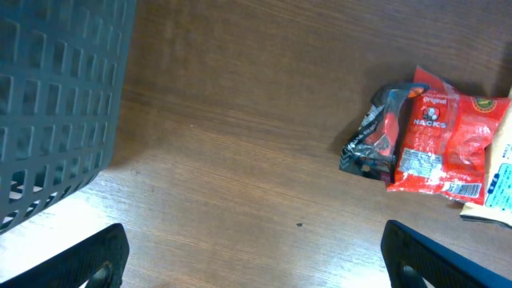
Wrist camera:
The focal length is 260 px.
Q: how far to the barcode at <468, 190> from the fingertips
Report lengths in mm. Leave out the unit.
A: 350
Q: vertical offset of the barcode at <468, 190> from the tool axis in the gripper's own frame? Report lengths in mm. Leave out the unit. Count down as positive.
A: 122
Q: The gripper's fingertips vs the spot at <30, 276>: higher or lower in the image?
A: higher
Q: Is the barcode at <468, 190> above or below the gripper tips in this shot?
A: above
